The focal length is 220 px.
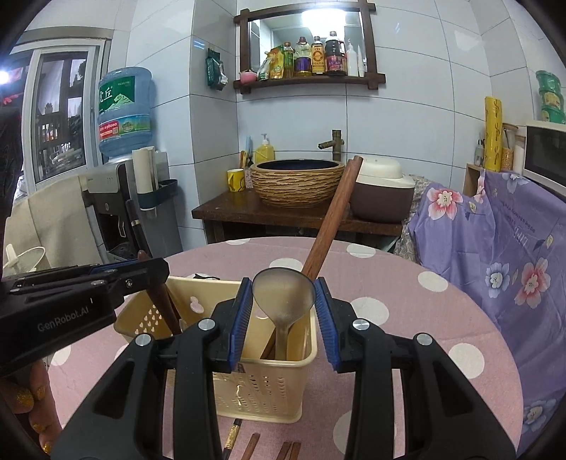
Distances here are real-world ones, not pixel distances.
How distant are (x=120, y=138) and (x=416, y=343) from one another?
98.9 centimetres

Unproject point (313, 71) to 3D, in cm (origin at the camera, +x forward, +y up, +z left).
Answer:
(82.3, 74.0, -14.3)

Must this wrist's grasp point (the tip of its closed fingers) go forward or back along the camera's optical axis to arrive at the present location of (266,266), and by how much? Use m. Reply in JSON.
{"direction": "forward", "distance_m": 0.329}

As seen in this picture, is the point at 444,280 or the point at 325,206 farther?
the point at 325,206

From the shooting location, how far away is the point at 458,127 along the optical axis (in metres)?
0.770

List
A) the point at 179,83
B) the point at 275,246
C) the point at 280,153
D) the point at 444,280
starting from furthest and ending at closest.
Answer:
the point at 280,153
the point at 179,83
the point at 275,246
the point at 444,280

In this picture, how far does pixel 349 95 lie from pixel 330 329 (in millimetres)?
1118

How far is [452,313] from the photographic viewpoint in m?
0.274

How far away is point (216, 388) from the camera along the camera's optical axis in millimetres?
127

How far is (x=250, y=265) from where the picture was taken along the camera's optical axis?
46.4cm

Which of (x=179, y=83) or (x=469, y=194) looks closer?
(x=179, y=83)

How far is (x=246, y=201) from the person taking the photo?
2.963 feet

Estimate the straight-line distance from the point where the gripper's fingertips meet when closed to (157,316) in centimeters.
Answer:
12.9

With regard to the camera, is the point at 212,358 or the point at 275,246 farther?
the point at 275,246

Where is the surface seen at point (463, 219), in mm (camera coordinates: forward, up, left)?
(520, 27, -575)

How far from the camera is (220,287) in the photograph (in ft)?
0.548

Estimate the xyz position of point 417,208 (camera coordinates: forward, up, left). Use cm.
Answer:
(64.7, 6.8, -46.1)

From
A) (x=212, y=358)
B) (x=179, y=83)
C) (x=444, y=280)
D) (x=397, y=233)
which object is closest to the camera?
(x=212, y=358)

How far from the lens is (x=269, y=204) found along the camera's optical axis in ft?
2.695

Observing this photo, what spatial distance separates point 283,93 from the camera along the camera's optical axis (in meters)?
0.979

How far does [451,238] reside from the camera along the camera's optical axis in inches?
21.02

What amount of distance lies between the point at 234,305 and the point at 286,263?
374mm

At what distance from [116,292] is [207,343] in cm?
5.5

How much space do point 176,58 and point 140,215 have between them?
701 millimetres

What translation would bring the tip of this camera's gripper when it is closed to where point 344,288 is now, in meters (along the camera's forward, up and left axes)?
(0.251, -0.074, -0.110)

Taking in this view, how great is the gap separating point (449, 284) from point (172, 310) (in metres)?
0.476

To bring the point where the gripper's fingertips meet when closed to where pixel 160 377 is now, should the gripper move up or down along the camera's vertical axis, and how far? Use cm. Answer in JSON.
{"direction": "down", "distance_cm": 2.0}
